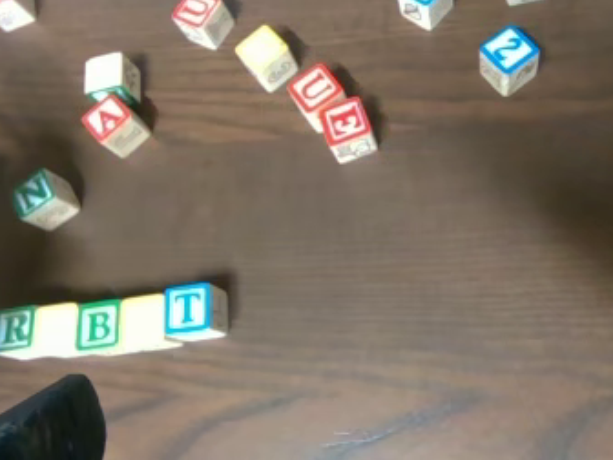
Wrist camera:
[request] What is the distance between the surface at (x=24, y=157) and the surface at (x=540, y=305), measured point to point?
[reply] They're about 40.9 centimetres apart.
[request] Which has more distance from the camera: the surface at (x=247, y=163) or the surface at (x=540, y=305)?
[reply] The surface at (x=247, y=163) is further.
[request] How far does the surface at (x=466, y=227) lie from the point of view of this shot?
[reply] I'd say 38.2 centimetres.
